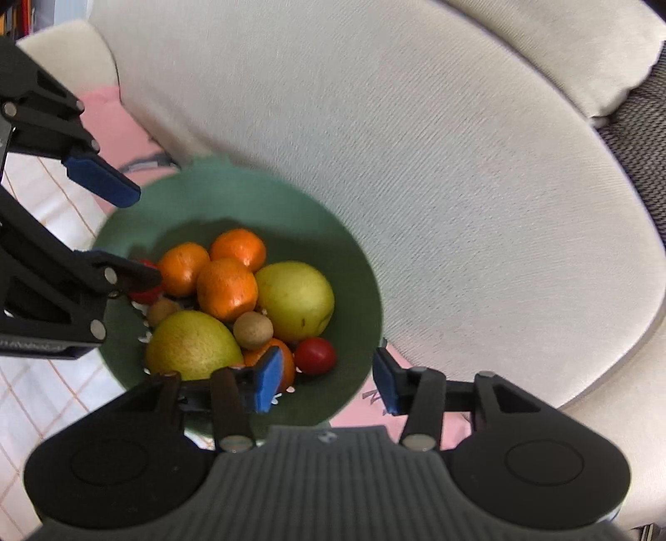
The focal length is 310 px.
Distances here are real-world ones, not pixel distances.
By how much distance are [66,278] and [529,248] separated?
0.968 ft

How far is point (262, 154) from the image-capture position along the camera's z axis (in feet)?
0.89

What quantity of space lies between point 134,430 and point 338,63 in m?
0.27

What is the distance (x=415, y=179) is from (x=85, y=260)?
22.7cm

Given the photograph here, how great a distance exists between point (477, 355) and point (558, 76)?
11.43 inches

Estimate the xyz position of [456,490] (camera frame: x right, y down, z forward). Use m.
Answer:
(0.020, 0.034, 0.039)

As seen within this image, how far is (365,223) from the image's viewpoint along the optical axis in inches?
10.46

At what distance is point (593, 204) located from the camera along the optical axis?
0.19 metres

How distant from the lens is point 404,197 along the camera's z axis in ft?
0.80

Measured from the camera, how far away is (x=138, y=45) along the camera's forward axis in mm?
266

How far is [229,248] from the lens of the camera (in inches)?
9.05

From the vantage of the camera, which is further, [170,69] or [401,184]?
[170,69]

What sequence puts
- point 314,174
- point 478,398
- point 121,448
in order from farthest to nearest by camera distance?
point 314,174 → point 478,398 → point 121,448

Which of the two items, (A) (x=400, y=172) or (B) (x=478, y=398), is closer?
(B) (x=478, y=398)

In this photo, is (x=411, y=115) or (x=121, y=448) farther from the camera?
(x=411, y=115)

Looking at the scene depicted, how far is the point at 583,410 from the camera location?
256mm

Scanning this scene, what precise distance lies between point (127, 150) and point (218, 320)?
247 millimetres

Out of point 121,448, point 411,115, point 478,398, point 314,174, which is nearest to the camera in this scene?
point 121,448

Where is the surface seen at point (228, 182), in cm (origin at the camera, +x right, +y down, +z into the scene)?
(-8.1, -7.7, 22.8)

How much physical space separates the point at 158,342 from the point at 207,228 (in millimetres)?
118

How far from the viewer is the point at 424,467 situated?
0.04 m

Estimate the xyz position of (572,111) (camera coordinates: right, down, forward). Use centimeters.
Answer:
(22.2, -15.5, 18.9)

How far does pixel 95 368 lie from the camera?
0.17 metres
